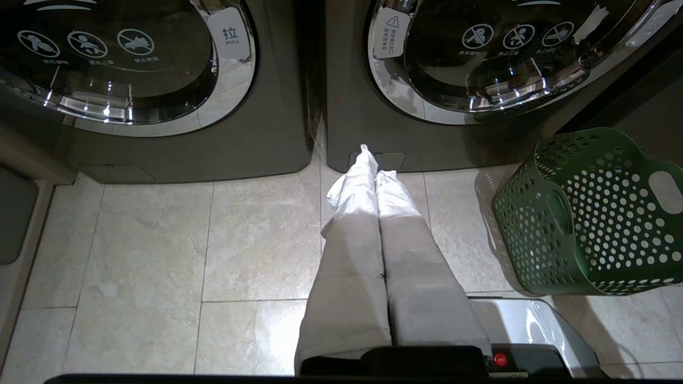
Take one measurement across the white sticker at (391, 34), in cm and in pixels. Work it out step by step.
Real size ≈ 5.3 cm
Opposite edges: (374, 31), (404, 37)
Size in pixels = sqrt((404 - 374)^2 + (37 - 31)^2) = 31 px
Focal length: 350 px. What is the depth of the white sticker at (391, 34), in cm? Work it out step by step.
Depth = focal length * real size / size in pixels = 350 * 5.3 / 31 = 59.8 cm
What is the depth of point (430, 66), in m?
0.692
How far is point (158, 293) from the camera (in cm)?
99.5
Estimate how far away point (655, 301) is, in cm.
101.8
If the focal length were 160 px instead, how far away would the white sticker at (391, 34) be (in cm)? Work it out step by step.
Depth = focal length * real size / size in pixels = 160 * 5.3 / 31 = 27.4 cm
